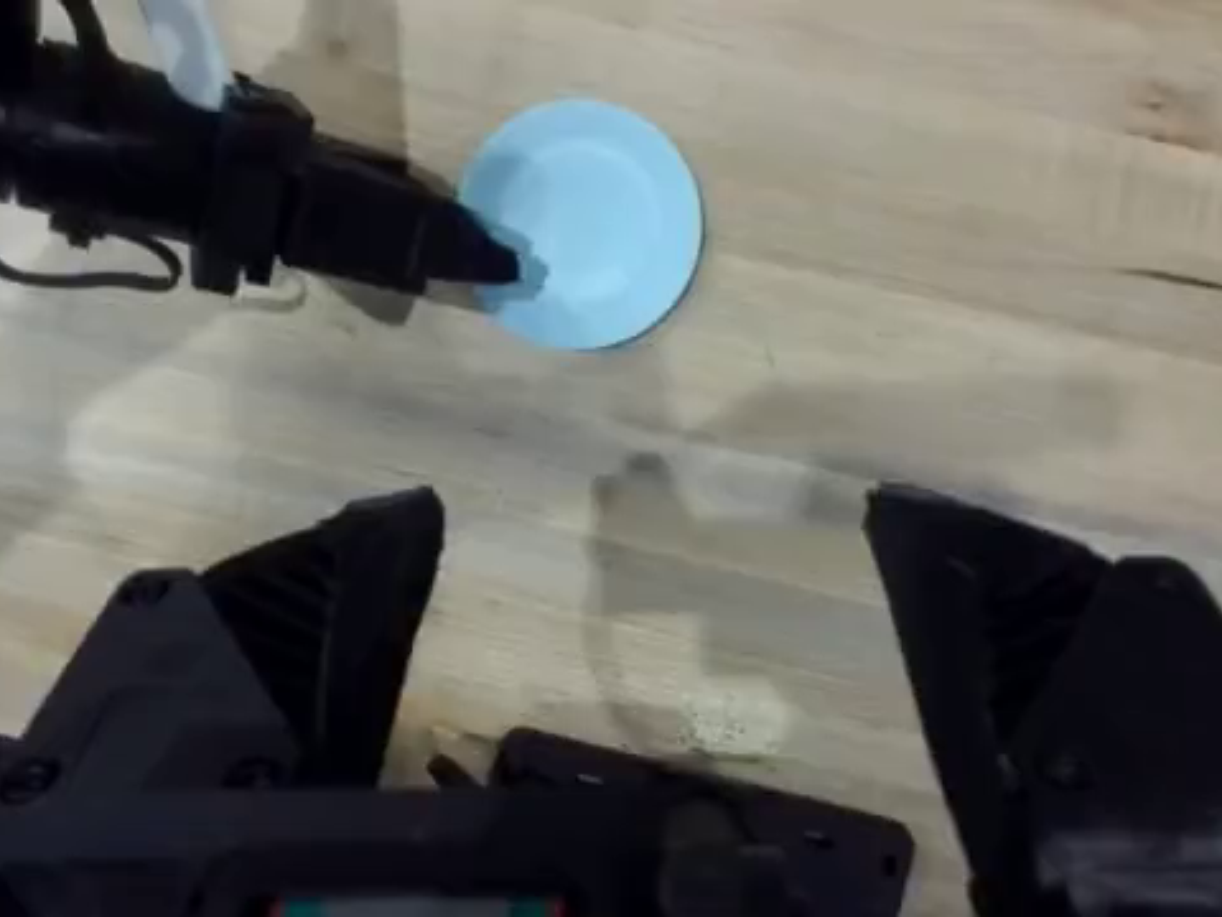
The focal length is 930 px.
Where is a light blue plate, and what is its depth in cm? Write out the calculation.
Location: (576, 182)
Edges: (560, 103), (610, 345)
Size in pixels = sqrt((610 - 560)^2 + (345 - 103)^2) = 247 px
Real size ≈ 11.3 cm
Distance from the camera = focal length * real size / size in pixels = 930 * 11.3 / 247 = 42.5 cm
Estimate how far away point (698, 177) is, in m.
0.432
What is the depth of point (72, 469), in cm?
45.6
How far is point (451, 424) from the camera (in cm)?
44.5
